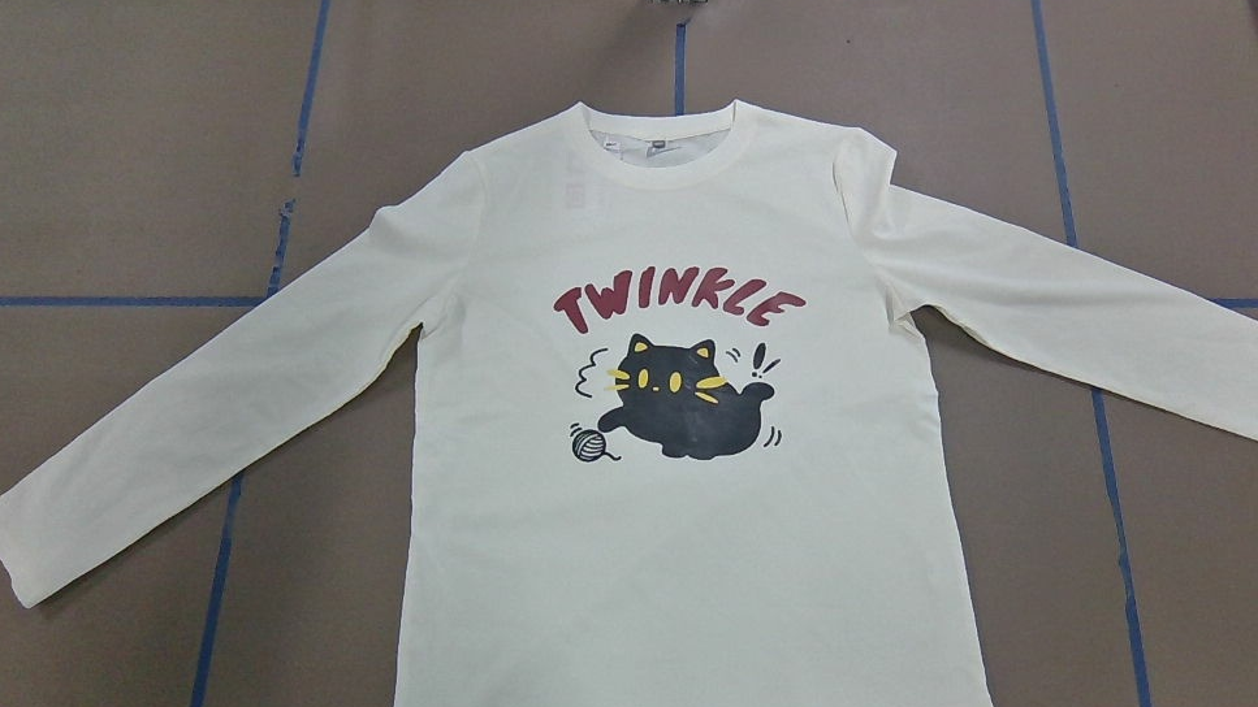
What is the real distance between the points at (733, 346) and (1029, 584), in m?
0.347
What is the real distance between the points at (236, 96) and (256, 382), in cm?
34.5
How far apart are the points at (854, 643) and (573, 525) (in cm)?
26.7
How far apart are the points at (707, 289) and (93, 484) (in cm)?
59.3
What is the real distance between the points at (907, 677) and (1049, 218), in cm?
49.2
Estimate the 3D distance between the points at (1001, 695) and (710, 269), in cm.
47.5
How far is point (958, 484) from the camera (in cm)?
83.5
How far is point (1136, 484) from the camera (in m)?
0.836
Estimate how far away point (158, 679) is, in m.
0.765
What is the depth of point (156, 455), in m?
0.832
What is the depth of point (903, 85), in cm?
99.5
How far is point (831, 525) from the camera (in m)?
0.821
